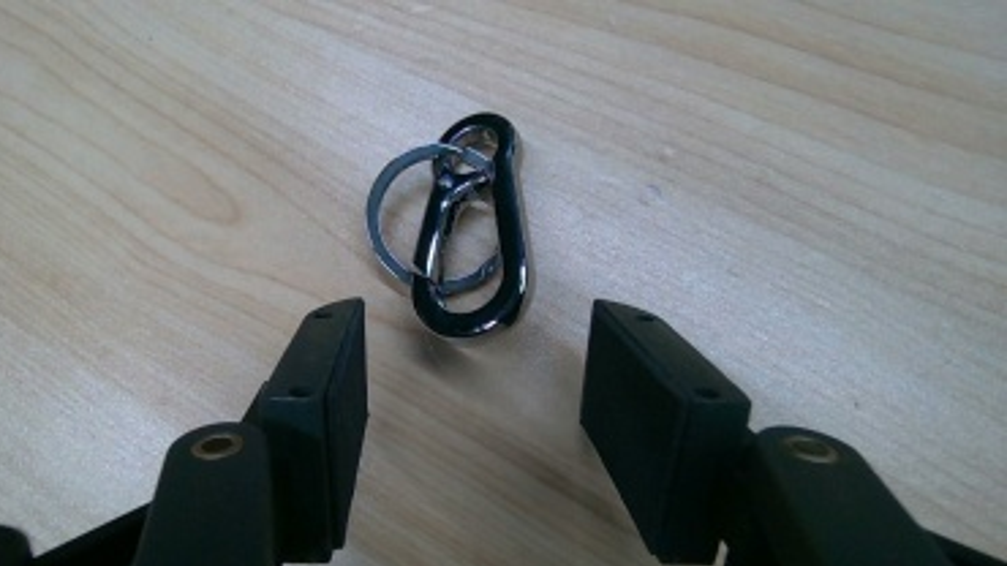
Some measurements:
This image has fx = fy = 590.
### Can you estimate how wide the black carabiner clip actually is?
(A) 3 centimetres
(B) 2 centimetres
B

### Give the depth of the black carabiner clip relative to the camera.
(A) 19 centimetres
(B) 11 centimetres
B

